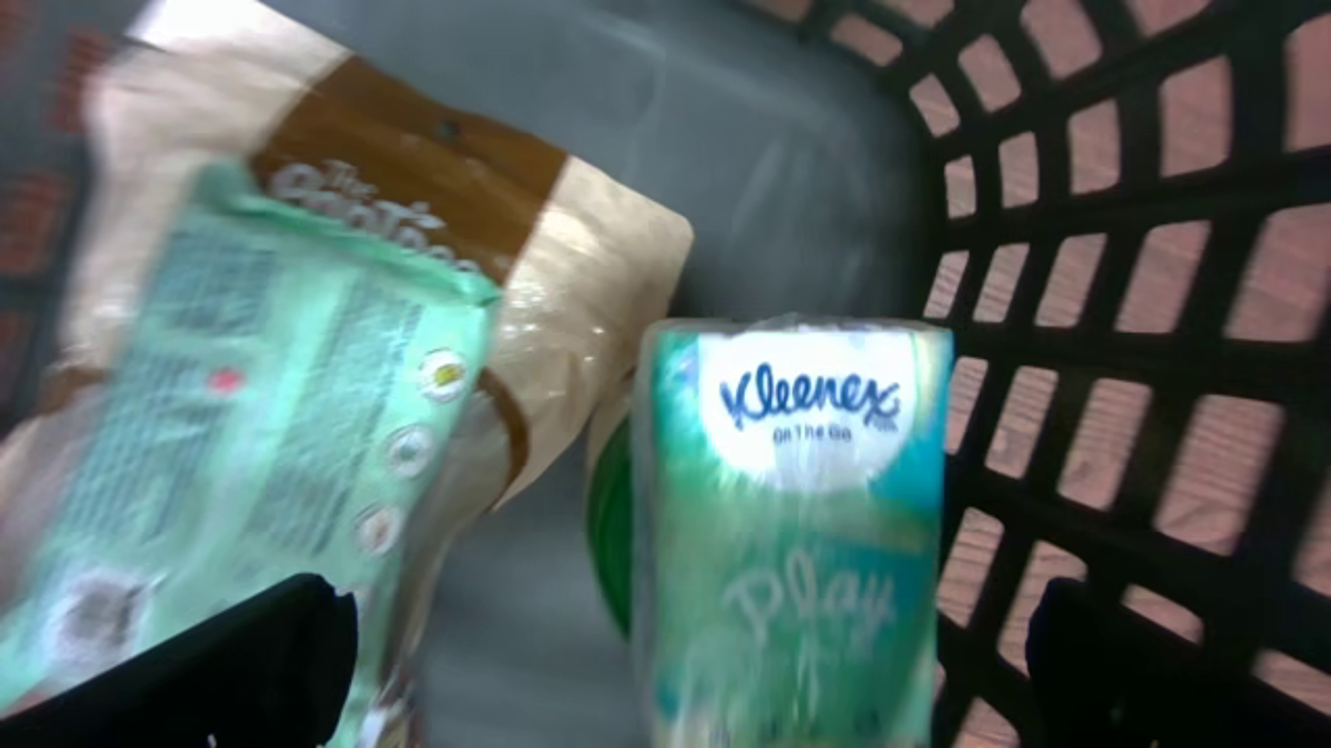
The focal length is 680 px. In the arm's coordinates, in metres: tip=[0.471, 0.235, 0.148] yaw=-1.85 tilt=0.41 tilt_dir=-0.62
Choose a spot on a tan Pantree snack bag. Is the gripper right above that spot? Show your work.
Tan Pantree snack bag: pixel (246, 90)
Where the gripper would land: (650, 582)
Error right in the picture ≈ -0.097 m
Error up in the picture ≈ 0.103 m
Picture right, in the arm's axes = (cos(yaw), sin(yaw)) = (cos(-1.85), sin(-1.85)) = (-0.276, -0.961)
Picture up, in the arm's axes = (-sin(yaw), cos(yaw)) = (0.961, -0.276)
Move = error right × picture right + error up × picture up = -0.097 × (-0.276, -0.961) + 0.103 × (0.961, -0.276) = (0.126, 0.065) m
Target = tip + move = (0.471, 0.235) + (0.126, 0.065) = (0.597, 0.300) m
Length of the move = √(0.126² + 0.065²) = 0.142 m
Lined up (within 0.02 m)? 0.142 ≥ 0.02, so no
